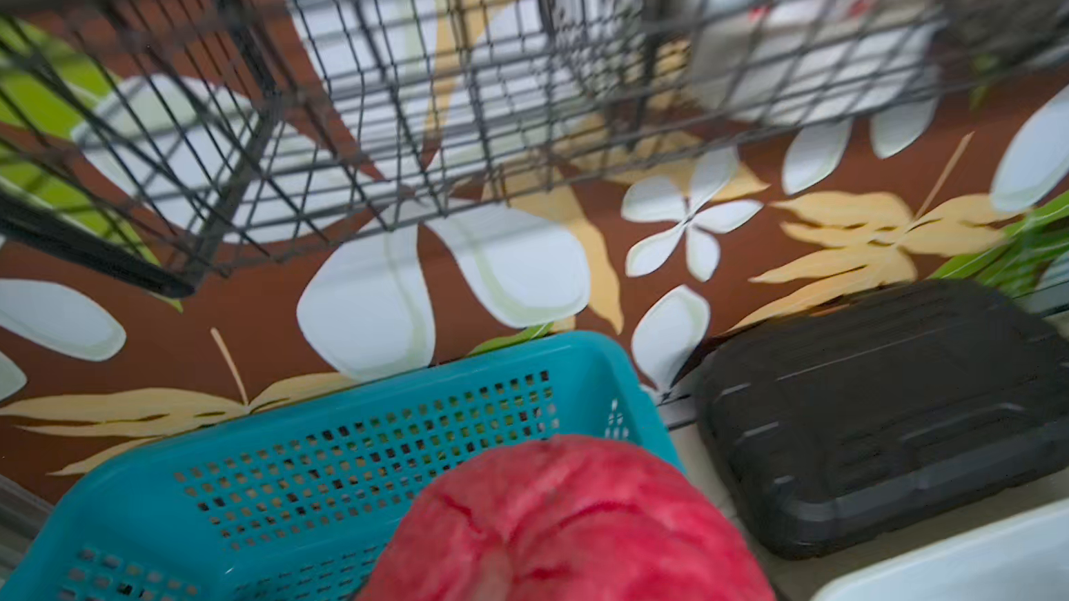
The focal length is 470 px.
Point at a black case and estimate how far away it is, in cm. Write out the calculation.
Position in the image: (881, 410)
Edge pixels: (871, 294), (947, 508)
Apparent size = sqrt((947 - 871)^2 + (508 - 294)^2) = 227 px
True size ≈ 14.9 cm
Depth = focal length * true size / apparent size = 470 * 14.9 / 227 = 30.9 cm
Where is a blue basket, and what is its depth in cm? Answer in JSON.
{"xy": [209, 546], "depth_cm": 32.4}
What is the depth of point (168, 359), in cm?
27.7
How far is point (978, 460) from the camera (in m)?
0.266
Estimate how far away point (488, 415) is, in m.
0.324
